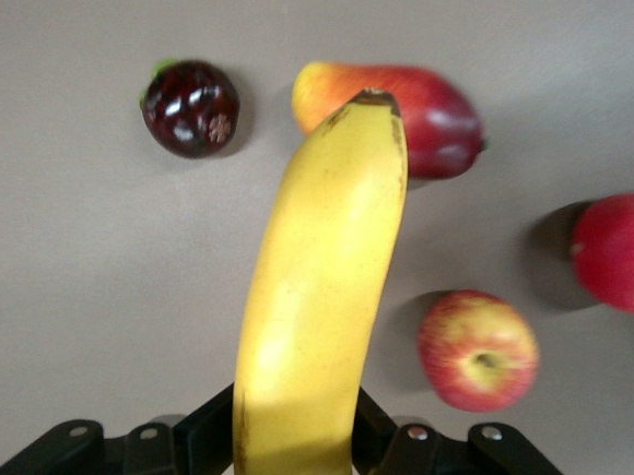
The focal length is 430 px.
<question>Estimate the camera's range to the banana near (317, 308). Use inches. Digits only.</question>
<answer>4.4</answer>
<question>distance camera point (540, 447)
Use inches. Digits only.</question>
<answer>12.8</answer>
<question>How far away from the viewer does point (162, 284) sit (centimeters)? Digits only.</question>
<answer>32.7</answer>
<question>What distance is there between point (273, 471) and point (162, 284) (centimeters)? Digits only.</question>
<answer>24.0</answer>
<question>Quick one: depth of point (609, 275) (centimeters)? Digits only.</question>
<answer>24.5</answer>
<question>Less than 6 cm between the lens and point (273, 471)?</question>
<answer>No.</answer>
